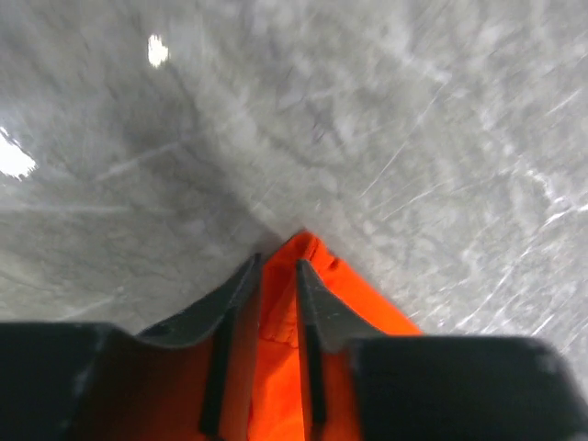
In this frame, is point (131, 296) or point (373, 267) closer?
point (131, 296)

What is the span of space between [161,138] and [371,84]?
91mm

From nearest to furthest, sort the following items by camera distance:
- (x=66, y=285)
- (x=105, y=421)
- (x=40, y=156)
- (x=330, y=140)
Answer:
1. (x=105, y=421)
2. (x=40, y=156)
3. (x=66, y=285)
4. (x=330, y=140)

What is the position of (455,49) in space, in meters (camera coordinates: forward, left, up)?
(0.166, -0.076, 0.081)

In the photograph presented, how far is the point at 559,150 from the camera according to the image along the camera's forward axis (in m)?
0.237

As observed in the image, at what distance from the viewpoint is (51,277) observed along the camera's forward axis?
0.133 m

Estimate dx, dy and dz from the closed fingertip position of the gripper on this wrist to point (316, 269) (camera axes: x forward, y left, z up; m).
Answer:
(0.027, -0.018, -0.005)

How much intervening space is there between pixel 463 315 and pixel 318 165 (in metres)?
0.193

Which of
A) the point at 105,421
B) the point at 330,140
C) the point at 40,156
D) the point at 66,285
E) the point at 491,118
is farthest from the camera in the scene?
the point at 491,118

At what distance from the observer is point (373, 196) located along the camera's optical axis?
0.183m

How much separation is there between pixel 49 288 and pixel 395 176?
160mm

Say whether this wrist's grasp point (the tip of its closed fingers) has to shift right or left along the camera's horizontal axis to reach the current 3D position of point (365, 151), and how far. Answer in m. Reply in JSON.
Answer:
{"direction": "right", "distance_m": 0.040}

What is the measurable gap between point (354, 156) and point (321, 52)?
0.159ft

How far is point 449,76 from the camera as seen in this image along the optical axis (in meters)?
0.171

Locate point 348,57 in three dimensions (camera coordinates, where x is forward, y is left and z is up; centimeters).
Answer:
(14.5, -2.3, 6.7)

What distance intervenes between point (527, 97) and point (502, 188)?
5.6 cm

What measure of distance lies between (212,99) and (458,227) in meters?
0.171

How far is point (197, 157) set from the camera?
0.137m

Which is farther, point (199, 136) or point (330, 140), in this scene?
point (330, 140)

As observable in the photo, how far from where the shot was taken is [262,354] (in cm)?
16.6

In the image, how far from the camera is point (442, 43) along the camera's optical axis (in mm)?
162

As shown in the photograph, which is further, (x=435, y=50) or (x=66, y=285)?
(x=435, y=50)

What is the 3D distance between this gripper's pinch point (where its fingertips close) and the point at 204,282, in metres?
0.038

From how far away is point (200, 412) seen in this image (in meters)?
0.061

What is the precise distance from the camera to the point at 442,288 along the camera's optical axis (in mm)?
248

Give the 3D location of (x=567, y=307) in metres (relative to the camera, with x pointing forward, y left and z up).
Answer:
(0.362, -0.279, -0.086)

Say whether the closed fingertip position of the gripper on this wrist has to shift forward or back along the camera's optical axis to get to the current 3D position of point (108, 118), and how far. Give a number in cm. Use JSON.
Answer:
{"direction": "back", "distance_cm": 3.1}
